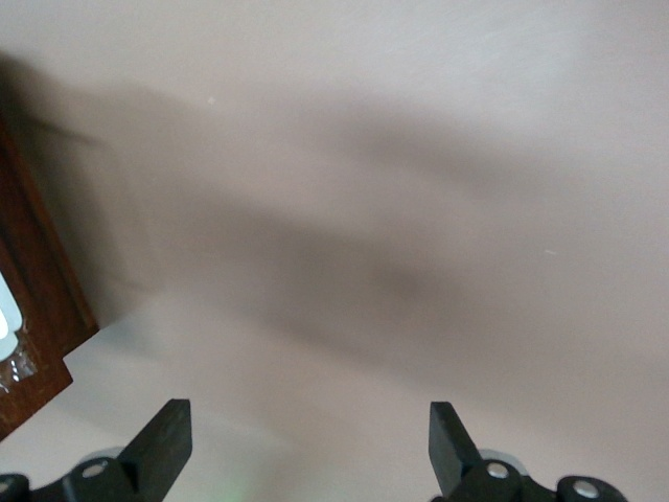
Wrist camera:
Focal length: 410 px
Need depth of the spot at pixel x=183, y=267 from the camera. I'd estimate 46.4 centimetres.
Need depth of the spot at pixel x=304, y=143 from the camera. I'd estimate 37.1 centimetres.
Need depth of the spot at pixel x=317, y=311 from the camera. I'd estimate 44.6 centimetres.
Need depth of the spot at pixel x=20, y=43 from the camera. I'd estimate 39.4 centimetres.
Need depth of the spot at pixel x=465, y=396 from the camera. I'd estimate 44.9 centimetres.
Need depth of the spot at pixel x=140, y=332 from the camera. I'd estimate 52.6 centimetres.
